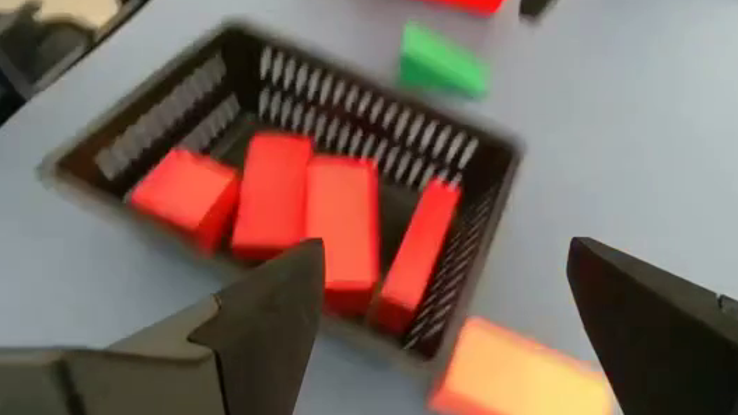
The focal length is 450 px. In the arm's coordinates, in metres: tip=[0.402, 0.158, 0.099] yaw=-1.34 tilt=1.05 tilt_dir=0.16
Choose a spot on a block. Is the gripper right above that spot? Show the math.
Block: at (398, 300)
Spot straight below the gripper: (396, 373)
Error right in the picture ≈ -0.004 m
Error up in the picture ≈ 0.017 m
Picture right, in the arm's axes = (cos(yaw), sin(yaw)) = (cos(-1.34), sin(-1.34)) = (0.229, -0.973)
Picture up, in the arm's axes = (-sin(yaw), cos(yaw)) = (0.973, 0.229)
Move = error right * picture right + error up * picture up = -0.004 * (0.229, -0.973) + 0.017 * (0.973, 0.229) = (0.016, 0.008) m
Goal = tip + move = (0.402, 0.158) + (0.016, 0.008) = (0.418, 0.166) m
Length of the move = sqrt(0.016^2 + 0.008^2) = 0.018 m
Lined up (within 0.02 m)? 0.018 < 0.02, so yes
